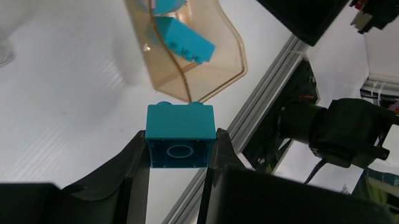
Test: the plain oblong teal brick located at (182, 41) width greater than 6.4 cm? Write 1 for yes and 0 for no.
0
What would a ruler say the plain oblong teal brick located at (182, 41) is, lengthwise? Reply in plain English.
Approximately 6.8 cm.
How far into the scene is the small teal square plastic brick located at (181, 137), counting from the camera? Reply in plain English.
Around 12.8 cm.
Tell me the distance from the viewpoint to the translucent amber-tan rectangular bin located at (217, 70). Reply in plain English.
It's about 29.3 cm away.
